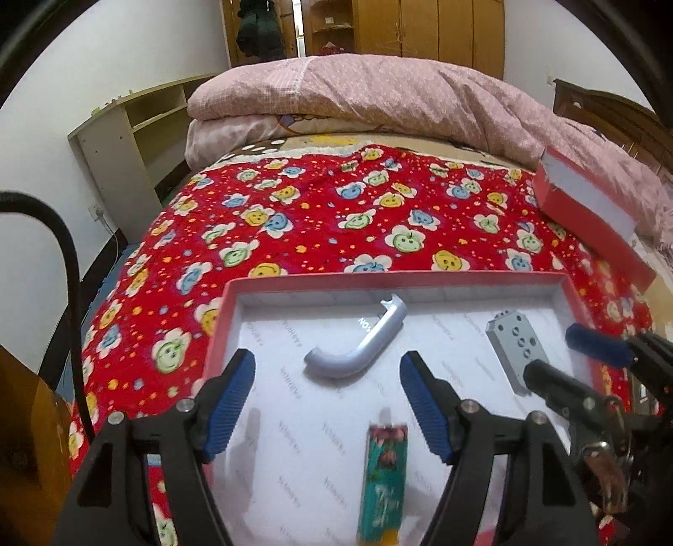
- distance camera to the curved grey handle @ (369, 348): 15 cm
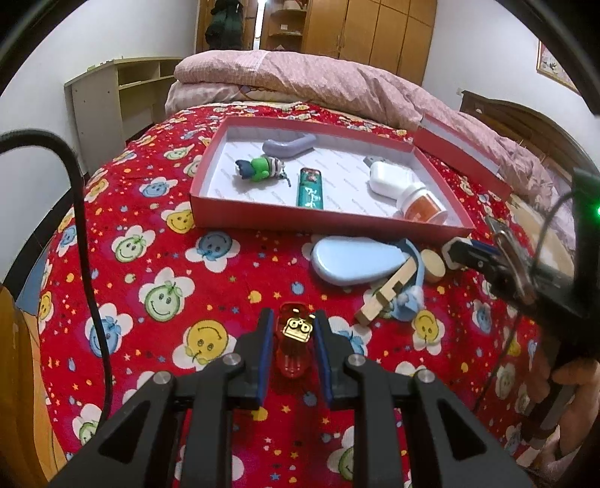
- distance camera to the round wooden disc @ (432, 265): 18 cm
